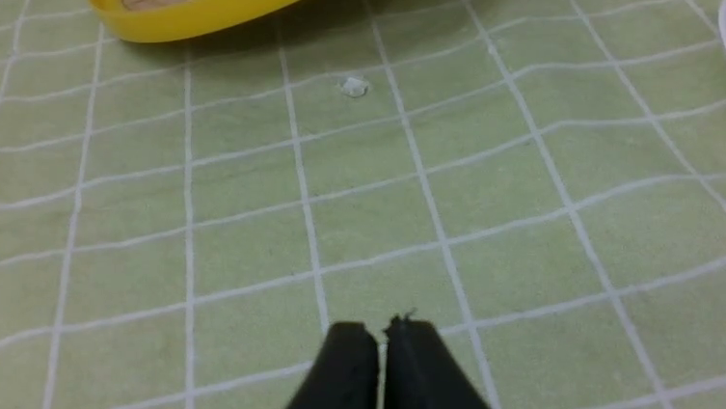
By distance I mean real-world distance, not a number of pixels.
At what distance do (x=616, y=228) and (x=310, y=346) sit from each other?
115 millimetres

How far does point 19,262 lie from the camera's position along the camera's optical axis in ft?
1.14

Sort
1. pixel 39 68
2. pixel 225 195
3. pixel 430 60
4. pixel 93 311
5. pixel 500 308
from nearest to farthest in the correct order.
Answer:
pixel 500 308
pixel 93 311
pixel 225 195
pixel 430 60
pixel 39 68

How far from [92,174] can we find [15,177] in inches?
1.41

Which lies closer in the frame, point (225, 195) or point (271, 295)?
point (271, 295)

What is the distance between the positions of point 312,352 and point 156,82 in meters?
0.19

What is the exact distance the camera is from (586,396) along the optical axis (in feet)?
0.88

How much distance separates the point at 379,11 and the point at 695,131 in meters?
0.17

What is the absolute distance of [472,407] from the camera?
92 mm

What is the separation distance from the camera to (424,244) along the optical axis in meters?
0.32

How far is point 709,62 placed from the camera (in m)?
0.37

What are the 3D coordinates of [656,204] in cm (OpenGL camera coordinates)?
(10.5, 0.0, -31.2)

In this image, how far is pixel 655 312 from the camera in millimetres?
283

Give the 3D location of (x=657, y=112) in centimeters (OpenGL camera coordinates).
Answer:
(11.9, 3.7, -35.1)

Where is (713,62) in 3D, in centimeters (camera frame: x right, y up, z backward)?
(14.9, 6.1, -36.9)

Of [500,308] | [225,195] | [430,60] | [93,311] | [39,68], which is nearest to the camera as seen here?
[500,308]

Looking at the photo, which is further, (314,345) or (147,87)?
(147,87)

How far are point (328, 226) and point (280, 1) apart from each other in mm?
100

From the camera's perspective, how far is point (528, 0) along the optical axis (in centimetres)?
42.3

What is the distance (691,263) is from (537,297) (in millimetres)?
52

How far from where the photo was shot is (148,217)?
1.171 ft

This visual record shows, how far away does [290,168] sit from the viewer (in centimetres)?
36.4

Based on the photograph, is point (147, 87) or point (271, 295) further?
point (147, 87)
